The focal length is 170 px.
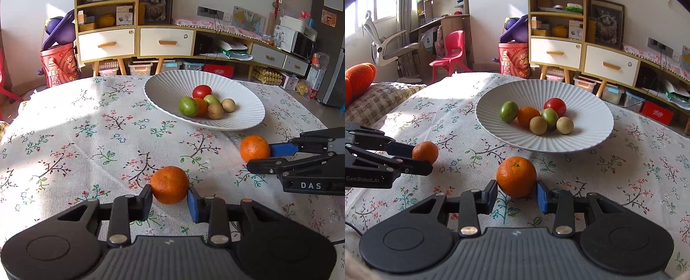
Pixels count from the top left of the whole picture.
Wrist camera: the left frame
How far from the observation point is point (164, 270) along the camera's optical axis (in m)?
0.043

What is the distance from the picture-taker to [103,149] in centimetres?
21.4

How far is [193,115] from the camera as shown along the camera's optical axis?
249 mm

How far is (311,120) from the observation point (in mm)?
375

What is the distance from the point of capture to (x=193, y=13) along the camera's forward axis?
1.133 metres

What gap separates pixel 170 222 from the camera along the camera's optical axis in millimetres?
153

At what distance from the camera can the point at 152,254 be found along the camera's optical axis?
0.163 ft

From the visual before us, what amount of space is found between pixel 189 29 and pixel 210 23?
229 millimetres

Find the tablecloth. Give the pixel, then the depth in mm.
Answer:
[59, 121], 247 mm

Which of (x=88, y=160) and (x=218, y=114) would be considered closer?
(x=88, y=160)

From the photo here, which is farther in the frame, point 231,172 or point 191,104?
point 191,104

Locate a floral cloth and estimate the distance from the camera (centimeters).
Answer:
(82, 135), 22.9 centimeters

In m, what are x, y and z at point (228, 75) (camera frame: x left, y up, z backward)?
(-0.480, 0.566, -1.363)

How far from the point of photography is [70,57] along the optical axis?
92.6 centimetres

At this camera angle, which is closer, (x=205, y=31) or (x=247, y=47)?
(x=205, y=31)

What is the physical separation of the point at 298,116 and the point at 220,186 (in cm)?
36.3

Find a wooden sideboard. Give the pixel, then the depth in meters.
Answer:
[137,41], 0.961 meters

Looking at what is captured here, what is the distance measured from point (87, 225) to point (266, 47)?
5.497ft

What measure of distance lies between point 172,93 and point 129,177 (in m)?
0.183

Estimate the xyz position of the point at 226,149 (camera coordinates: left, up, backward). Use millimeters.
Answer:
(-77, -13, -238)
